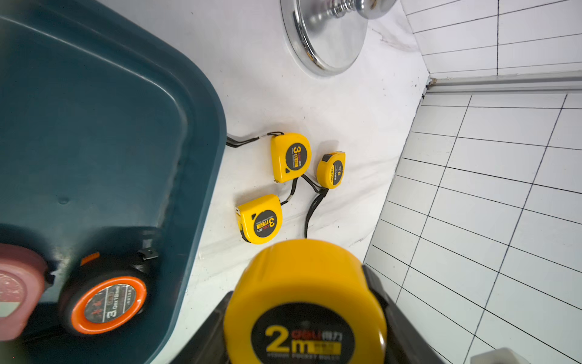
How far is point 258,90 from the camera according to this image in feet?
0.79

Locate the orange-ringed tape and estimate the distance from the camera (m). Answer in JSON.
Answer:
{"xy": [107, 302], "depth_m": 0.160}

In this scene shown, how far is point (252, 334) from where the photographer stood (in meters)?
0.06

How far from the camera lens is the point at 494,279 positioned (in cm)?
45.5

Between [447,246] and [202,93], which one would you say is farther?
[447,246]

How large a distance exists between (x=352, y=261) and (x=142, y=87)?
202 mm

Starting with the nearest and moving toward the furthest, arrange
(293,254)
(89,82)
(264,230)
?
1. (293,254)
2. (89,82)
3. (264,230)

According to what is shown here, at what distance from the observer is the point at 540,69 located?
1.442 feet

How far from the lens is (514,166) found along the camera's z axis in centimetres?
46.8

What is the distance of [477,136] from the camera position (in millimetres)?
522

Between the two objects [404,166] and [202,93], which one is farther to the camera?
[404,166]

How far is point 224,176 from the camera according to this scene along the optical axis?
0.24m

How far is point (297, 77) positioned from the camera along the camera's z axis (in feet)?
0.89

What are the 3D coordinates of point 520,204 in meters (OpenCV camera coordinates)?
(0.489, 0.047, 0.451)

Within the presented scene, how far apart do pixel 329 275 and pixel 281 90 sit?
24.2 centimetres

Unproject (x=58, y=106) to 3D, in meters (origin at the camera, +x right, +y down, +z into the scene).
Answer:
(-0.168, -0.049, 0.142)

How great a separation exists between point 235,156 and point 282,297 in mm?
205

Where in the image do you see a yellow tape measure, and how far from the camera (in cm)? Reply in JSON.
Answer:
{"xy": [305, 302], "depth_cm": 6.0}

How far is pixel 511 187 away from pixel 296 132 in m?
0.52

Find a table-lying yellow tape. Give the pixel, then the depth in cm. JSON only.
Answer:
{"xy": [291, 158], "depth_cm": 27.0}
